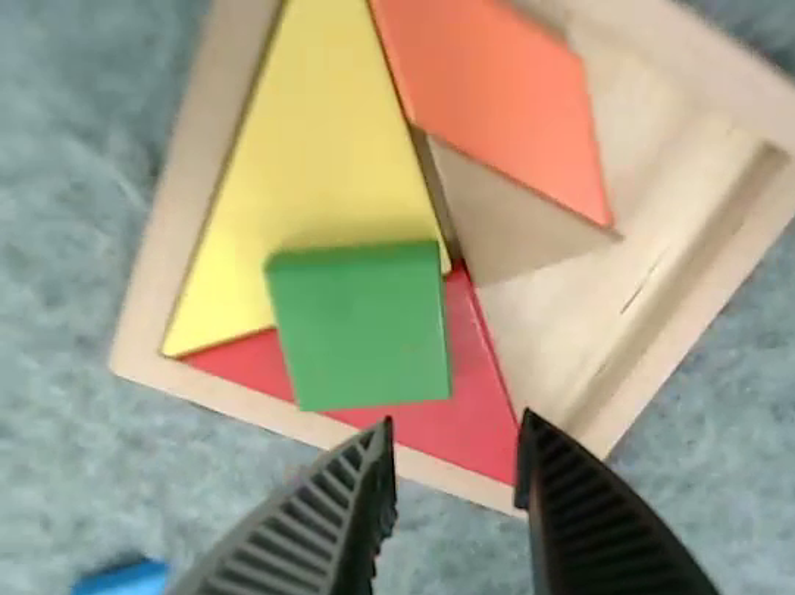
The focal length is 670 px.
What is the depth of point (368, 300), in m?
0.13
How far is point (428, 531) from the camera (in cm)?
19.4
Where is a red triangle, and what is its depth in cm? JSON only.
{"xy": [479, 409], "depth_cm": 15.7}
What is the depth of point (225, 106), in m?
0.11
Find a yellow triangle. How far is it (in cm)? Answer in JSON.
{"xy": [318, 162], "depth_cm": 11.7}
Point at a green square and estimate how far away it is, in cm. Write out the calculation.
Location: (360, 323)
Endpoints: (278, 333), (445, 319)
Size in pixels = √((445 - 278)² + (333 - 319)²) = 168 px
True size ≈ 3.3 cm
Depth = focal length × true size / size in pixels = 670 × 3.3 / 168 = 13.2 cm
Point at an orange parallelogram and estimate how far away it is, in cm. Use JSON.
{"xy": [506, 105], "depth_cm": 11.4}
